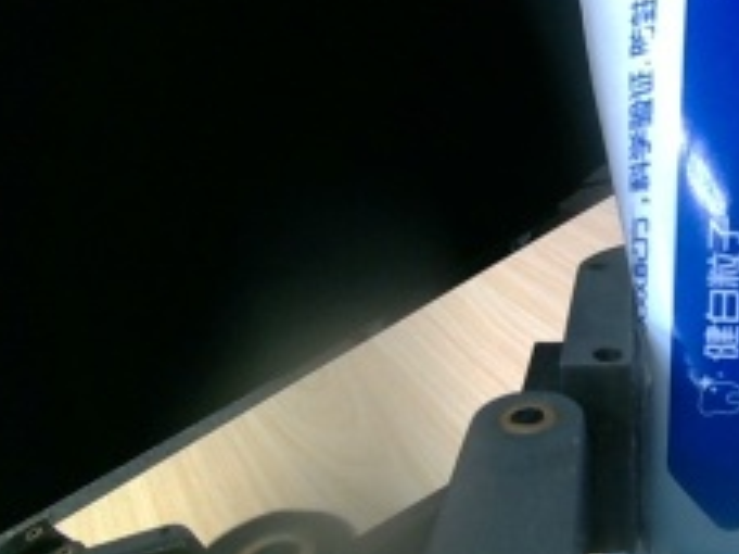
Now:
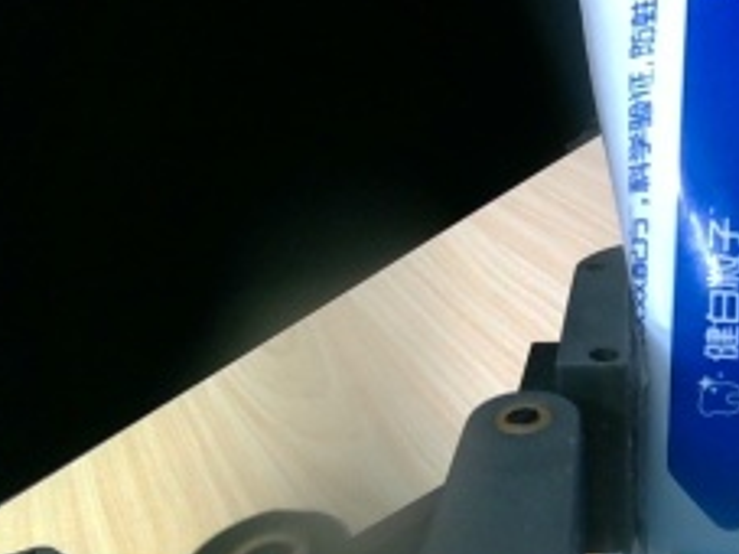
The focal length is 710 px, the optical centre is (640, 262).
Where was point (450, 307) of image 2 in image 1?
[465, 354]
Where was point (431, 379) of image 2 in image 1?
[450, 417]
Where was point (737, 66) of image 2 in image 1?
moved
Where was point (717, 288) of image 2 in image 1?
moved
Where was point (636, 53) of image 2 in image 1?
moved
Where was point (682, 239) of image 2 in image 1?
moved
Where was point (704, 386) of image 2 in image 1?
moved
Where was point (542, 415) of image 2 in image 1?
on the gripper
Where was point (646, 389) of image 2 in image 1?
moved
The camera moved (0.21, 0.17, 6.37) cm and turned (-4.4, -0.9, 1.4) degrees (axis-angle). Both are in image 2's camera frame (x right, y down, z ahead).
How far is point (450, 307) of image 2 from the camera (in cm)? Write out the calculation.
Same point in image 1: (465, 354)
Lens distortion: small
Corrected for the turn = (465, 354) rotated by (4.4, 0.9, -1.4) degrees = (480, 303)
Disparity in x = 480 − 450 = 30 px
Pixels from centre = 480 − 640 = -160 px
Depth = (focal length × move right − pixels from centre × move ahead) / disparity = (710 × 0.21 − (-160) × 6.37) / 30 = (149.1 − (-1019.2)) / 30 = 1168.3 / 30 = 38.9 cm
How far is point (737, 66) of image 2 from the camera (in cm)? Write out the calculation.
Same point in image 1: it moved, so can't triangulate
Depth by eye ≈ 7.8 cm
